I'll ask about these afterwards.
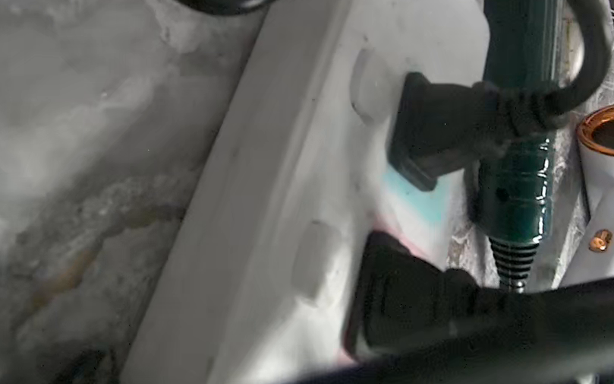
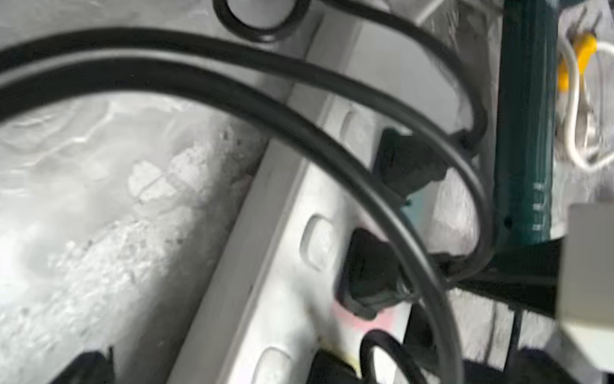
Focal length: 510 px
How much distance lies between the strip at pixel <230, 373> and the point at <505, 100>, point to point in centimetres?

Around 23.3 cm.

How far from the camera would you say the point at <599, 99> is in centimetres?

Around 46.9 cm.

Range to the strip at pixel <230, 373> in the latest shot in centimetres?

Around 16.3 cm.

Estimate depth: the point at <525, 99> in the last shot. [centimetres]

Around 30.5 cm.

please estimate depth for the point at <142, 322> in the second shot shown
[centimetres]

Around 17.3 cm.

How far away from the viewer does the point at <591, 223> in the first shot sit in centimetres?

Around 37.1 cm.

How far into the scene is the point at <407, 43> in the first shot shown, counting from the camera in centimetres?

Around 13.6 cm.

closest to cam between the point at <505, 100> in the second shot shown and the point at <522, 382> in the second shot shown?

The point at <522, 382> in the second shot shown.

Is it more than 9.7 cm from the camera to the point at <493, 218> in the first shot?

Yes.

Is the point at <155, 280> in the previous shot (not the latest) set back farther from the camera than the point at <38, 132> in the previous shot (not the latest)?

Yes.

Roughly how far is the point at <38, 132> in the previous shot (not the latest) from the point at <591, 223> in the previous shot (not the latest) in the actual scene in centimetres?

Around 37.7 cm.

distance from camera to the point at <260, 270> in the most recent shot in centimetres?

Around 17.4 cm.

